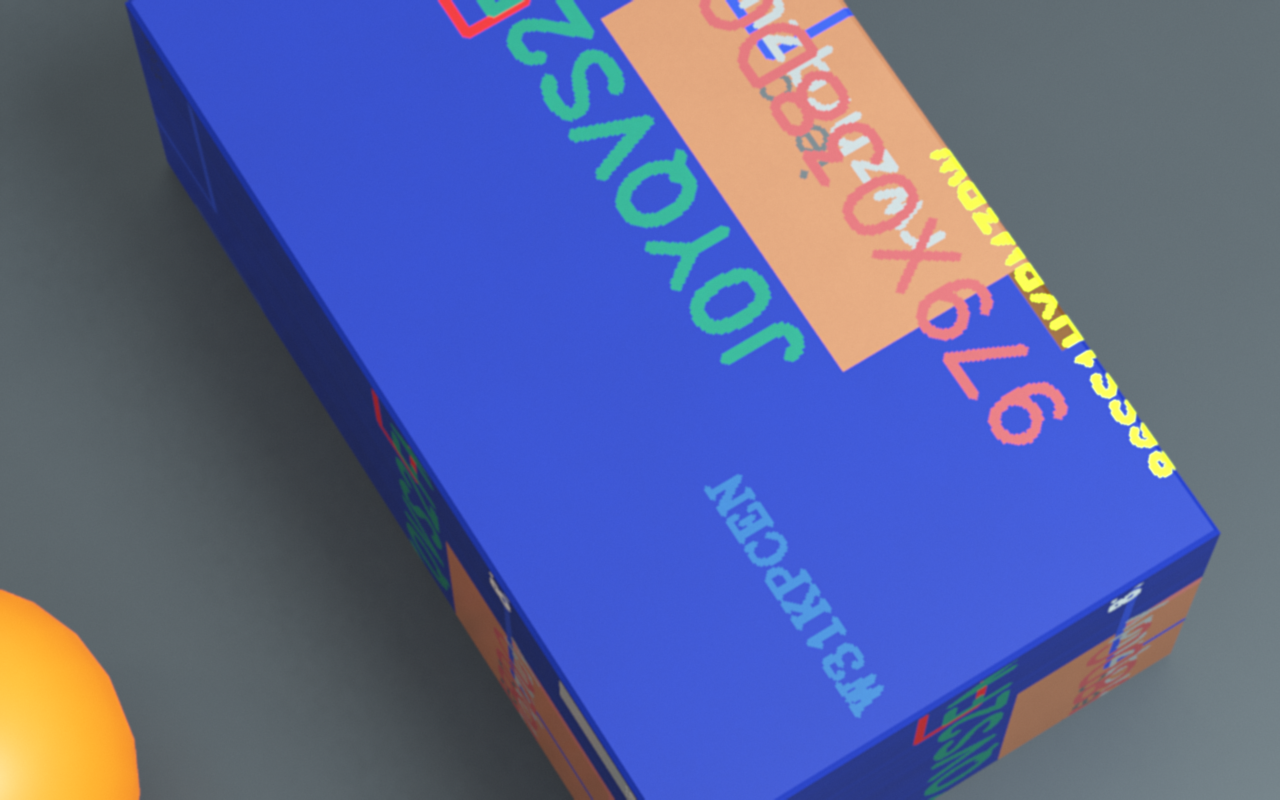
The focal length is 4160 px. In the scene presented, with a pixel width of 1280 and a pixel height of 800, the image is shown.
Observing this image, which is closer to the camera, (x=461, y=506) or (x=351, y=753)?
(x=461, y=506)

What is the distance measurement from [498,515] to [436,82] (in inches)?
2.72

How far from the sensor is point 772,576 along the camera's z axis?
59.6 cm

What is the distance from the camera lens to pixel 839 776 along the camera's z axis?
0.593m

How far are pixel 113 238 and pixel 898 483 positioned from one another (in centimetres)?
15.2

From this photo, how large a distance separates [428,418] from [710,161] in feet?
0.190

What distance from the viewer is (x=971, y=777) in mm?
650

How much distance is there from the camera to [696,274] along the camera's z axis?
2.009 feet

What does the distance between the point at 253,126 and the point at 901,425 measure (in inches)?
4.20

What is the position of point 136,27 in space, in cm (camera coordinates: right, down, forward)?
(-7.6, -5.6, 63.1)

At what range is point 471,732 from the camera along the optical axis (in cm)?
65.2

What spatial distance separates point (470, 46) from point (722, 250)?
0.050 metres

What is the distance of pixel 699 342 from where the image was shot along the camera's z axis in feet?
1.997

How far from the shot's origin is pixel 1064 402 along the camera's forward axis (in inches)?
23.83

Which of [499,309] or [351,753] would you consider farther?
[351,753]

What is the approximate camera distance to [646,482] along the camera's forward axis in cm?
60.1

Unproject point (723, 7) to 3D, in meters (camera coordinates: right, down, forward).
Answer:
(0.013, -0.059, 0.627)

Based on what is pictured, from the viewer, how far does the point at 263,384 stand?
0.672 metres

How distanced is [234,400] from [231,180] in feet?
0.185

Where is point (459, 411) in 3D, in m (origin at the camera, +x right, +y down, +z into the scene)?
(-0.026, 0.002, 0.605)
